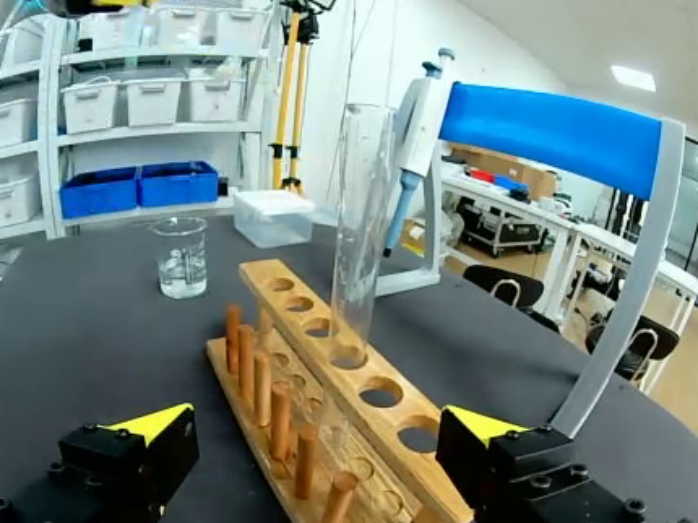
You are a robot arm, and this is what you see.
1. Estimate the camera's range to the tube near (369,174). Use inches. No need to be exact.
5 inches.
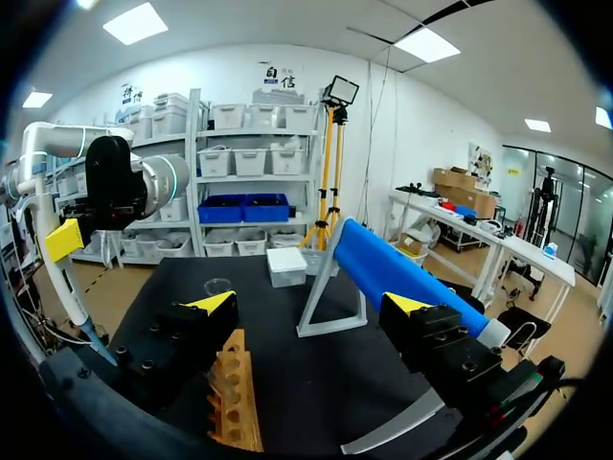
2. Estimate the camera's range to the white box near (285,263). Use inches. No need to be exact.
23 inches.
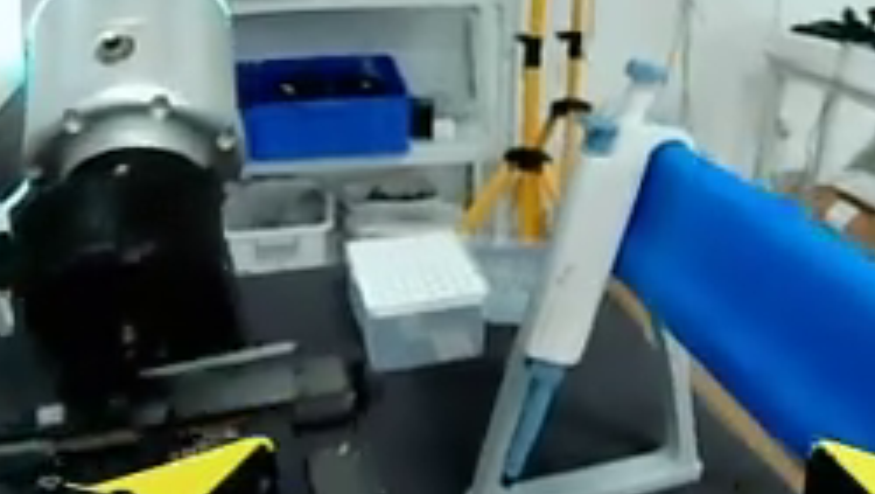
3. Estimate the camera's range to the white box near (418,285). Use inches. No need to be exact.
24 inches.
